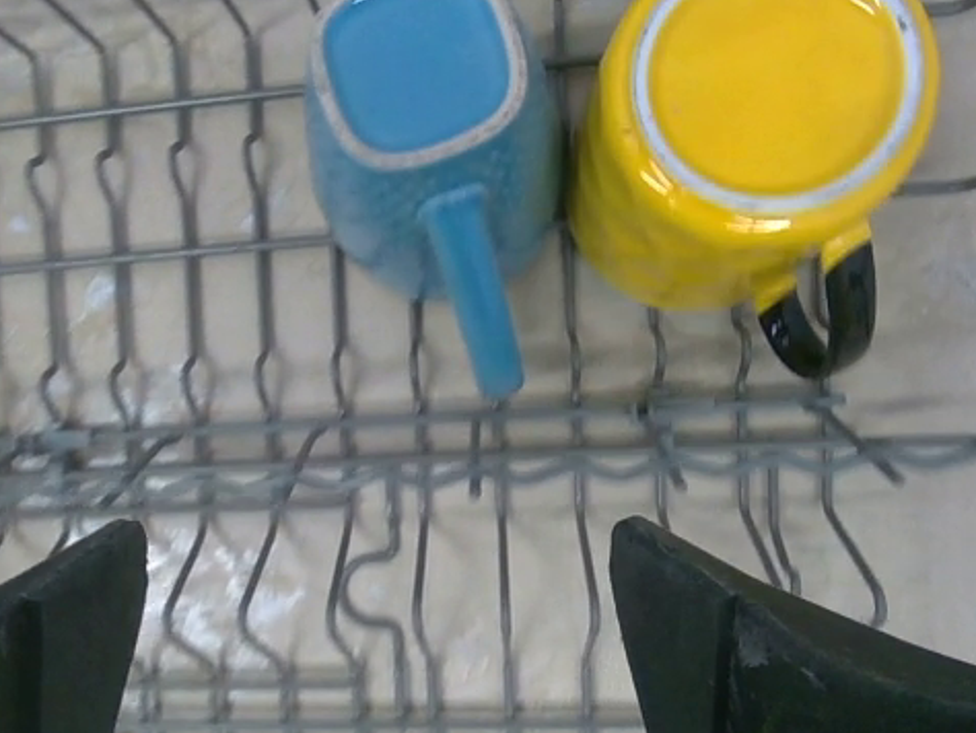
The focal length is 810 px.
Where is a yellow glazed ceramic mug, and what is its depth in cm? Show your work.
Position in the image: (764, 99)
Edges: (596, 94), (900, 181)
Span in the image = sqrt((900 - 596)**2 + (181 - 94)**2) = 316 px
True span ~ 7.7 cm
Distance = focal length * true span / span in the image = 810 * 7.7 / 316 = 19.7 cm
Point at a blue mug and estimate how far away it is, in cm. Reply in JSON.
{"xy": [431, 118], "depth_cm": 19.3}
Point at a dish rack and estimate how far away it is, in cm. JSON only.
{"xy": [241, 725], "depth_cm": 31.9}
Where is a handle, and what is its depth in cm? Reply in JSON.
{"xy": [454, 217], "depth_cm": 20.6}
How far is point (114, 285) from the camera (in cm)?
32.0
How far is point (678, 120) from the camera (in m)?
0.203
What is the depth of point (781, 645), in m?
0.086
